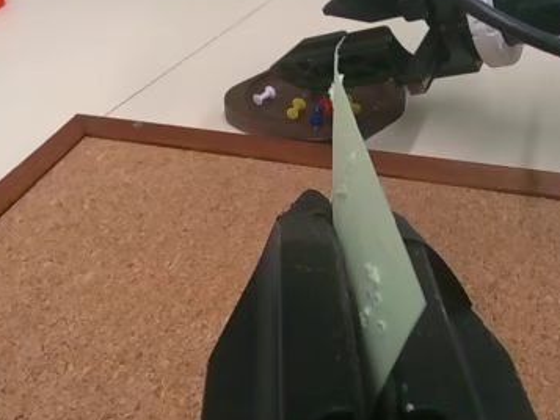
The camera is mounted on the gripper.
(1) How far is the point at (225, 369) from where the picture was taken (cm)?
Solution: Maybe 6.5 centimeters.
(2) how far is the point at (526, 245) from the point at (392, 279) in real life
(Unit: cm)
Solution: It's about 19.4 centimeters.
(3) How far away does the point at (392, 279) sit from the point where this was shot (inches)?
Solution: Its depth is about 2.7 inches.
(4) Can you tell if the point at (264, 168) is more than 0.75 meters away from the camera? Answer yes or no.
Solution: no
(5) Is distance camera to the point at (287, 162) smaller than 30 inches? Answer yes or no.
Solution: yes
